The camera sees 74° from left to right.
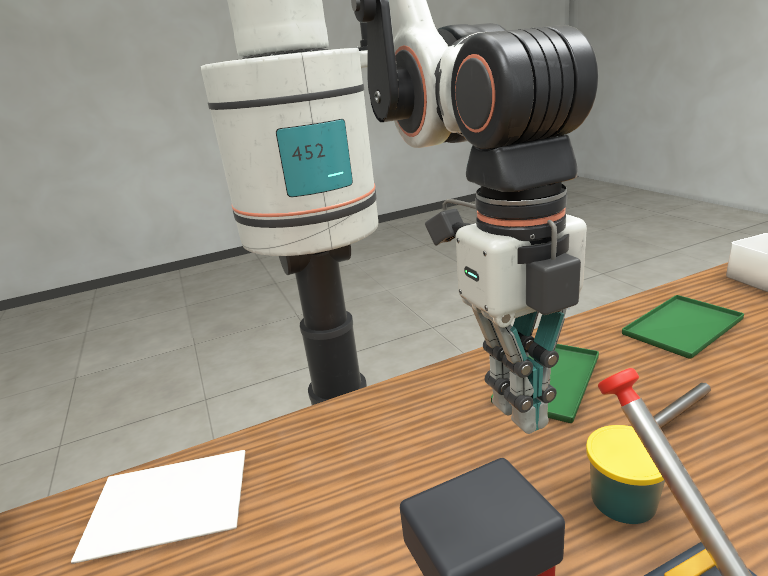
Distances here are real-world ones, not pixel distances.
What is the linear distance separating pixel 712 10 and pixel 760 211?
1531mm

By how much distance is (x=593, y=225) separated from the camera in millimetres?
3979

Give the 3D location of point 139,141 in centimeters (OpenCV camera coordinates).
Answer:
(-185.8, -111.3, 388.5)

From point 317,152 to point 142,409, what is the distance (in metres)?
1.943

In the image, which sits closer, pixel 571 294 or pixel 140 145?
pixel 571 294

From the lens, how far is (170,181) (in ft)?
13.336

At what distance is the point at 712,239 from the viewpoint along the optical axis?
3.468 metres

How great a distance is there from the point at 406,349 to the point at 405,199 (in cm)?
264.6

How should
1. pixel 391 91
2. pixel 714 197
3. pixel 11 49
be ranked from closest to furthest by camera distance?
pixel 391 91 < pixel 11 49 < pixel 714 197

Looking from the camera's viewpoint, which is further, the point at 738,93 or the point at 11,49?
the point at 738,93

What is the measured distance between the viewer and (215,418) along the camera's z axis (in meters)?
2.231

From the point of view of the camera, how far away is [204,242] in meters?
4.329

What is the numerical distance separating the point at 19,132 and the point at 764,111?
5254 mm

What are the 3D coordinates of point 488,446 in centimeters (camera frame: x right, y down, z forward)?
(16.5, 25.0, 80.6)

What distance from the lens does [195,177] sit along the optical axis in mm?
4130

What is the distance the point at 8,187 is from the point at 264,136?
3.757 metres

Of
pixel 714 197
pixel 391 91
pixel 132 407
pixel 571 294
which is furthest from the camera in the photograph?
pixel 714 197

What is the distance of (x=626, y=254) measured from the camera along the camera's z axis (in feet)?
11.126

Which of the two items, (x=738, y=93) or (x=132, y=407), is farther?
(x=738, y=93)

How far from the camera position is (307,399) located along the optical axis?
90.01 inches

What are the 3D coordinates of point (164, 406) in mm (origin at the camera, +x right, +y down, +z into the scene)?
(-1012, 546, 2356)

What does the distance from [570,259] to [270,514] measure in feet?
1.926

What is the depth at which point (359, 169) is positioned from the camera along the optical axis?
0.957 metres
